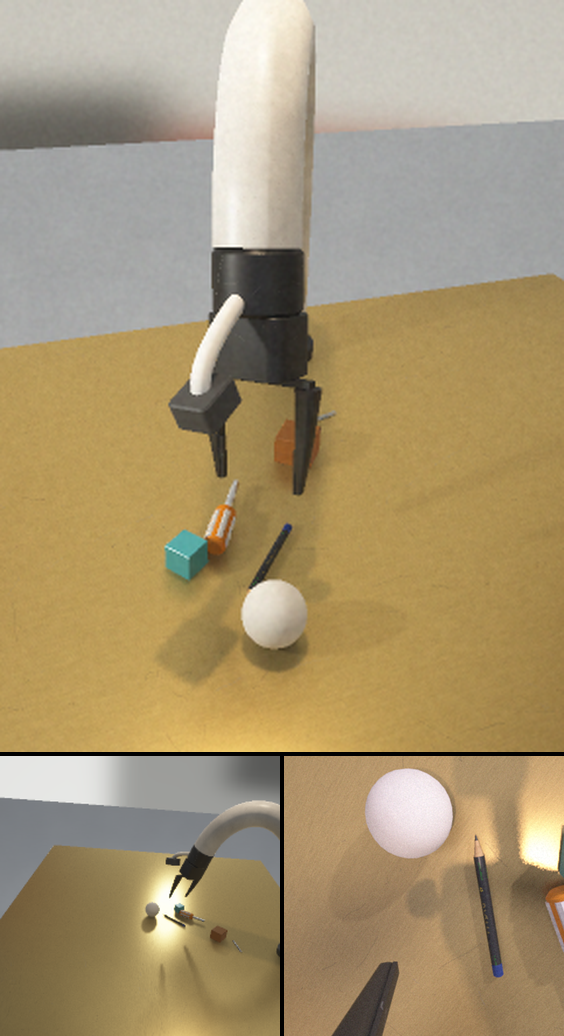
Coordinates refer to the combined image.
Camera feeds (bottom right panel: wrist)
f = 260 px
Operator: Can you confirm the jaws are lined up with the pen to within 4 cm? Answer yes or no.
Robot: Yes
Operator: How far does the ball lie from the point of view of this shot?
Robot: Approx. 13.1 cm
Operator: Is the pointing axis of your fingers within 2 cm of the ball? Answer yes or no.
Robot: No
